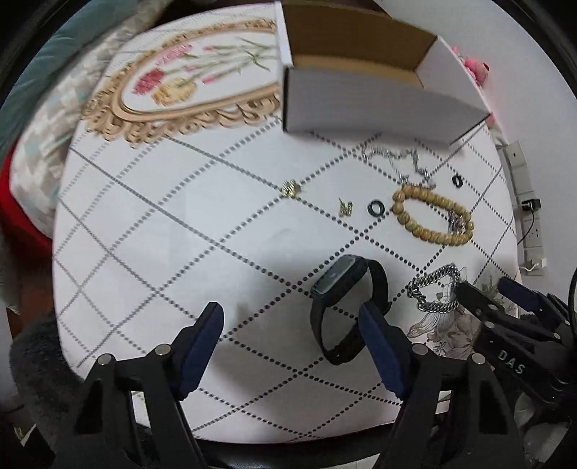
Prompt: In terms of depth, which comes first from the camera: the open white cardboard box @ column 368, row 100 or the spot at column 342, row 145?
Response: The open white cardboard box @ column 368, row 100.

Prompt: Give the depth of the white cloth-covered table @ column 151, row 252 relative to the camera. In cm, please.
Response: Roughly 14.0 cm.

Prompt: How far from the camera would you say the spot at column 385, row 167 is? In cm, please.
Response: Roughly 15.5 cm.

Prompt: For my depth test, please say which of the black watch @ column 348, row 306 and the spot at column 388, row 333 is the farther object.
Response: The black watch @ column 348, row 306.

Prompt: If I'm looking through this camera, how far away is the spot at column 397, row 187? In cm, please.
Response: Roughly 15.4 cm.

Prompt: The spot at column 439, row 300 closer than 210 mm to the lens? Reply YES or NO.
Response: YES.

